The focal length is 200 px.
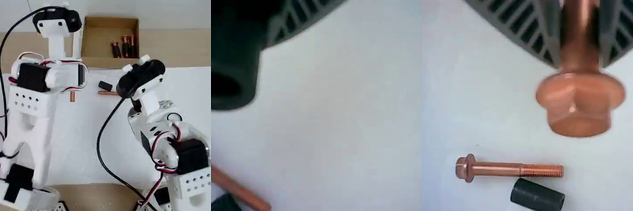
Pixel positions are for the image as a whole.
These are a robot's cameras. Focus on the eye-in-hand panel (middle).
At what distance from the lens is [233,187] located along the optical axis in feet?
0.862

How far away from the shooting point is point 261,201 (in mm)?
262

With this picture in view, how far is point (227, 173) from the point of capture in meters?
0.271

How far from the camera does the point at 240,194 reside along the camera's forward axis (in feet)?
0.855

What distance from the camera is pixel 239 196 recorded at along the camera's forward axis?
260 millimetres
